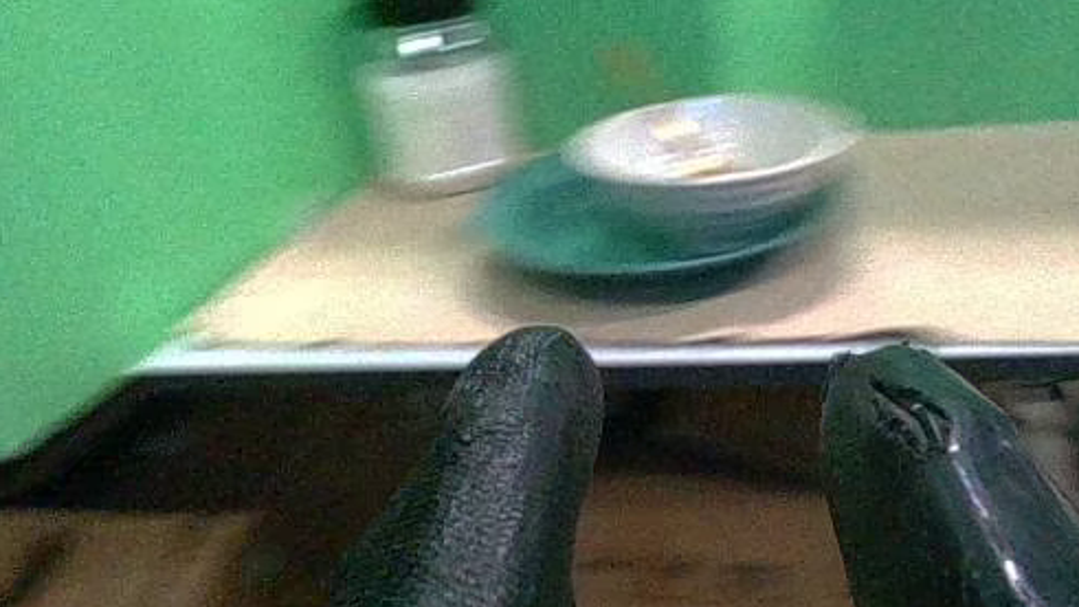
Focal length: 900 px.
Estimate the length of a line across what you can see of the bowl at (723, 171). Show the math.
True size ≈ 13.0 cm
Opposite edges: (602, 185), (844, 158)
Size in pixels = √((844 − 602)² + (185 − 158)²) = 244 px
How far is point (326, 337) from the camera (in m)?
0.489
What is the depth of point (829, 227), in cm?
53.4
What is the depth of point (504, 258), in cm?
55.1
